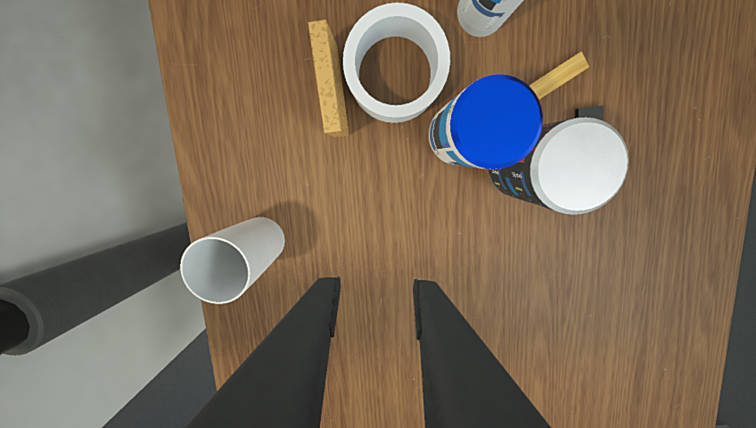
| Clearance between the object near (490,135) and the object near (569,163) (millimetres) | 7 |
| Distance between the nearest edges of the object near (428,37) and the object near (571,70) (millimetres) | 83 |
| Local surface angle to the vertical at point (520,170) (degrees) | 0 |
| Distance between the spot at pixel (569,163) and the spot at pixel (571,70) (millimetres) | 148 |
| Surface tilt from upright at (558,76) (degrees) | 90 |
